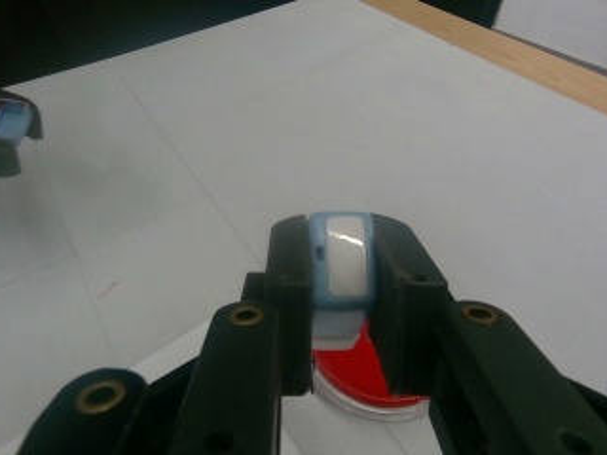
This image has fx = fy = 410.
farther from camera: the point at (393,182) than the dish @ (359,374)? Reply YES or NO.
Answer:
YES
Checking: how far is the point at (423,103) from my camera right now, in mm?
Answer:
Maybe 347 millimetres.
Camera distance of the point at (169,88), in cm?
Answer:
Estimated at 37.9 centimetres.
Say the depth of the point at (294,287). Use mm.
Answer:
About 75 millimetres.
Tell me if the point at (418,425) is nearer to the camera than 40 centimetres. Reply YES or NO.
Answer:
YES
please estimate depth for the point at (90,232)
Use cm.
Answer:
The camera is 26.6 centimetres from the point at (90,232).
